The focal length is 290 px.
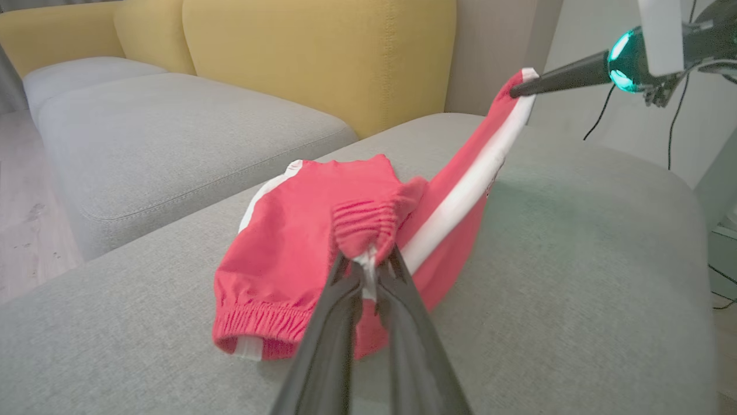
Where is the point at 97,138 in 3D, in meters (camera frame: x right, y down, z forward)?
(-0.565, -0.144, 0.579)

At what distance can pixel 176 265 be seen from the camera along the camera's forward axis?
257 mm

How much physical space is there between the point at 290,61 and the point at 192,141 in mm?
422

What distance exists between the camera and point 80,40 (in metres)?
1.772

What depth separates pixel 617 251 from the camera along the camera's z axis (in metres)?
0.292

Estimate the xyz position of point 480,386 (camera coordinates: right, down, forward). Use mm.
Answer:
(75, 119, 182)

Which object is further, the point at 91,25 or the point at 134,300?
the point at 91,25

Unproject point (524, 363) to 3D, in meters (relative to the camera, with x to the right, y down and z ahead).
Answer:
(0.112, 0.112, 0.196)

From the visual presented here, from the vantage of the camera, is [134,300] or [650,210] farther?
[650,210]

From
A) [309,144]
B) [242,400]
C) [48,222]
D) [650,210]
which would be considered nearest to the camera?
[242,400]

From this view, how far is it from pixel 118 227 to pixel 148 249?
6.78 inches

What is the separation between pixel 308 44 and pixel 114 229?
0.616m

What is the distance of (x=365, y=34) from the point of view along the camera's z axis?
636 mm

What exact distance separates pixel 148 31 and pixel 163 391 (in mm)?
1889

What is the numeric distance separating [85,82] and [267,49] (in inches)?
34.29

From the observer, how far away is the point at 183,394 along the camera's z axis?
164 mm

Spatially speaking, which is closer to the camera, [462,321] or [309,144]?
[462,321]

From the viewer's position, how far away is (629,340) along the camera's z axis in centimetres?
20.8

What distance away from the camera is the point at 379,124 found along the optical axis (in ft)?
2.380

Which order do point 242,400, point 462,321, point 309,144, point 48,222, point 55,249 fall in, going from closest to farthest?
point 242,400 < point 462,321 < point 309,144 < point 55,249 < point 48,222

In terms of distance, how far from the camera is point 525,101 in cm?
26.9

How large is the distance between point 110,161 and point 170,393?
51.1 cm

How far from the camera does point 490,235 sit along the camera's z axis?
295 millimetres
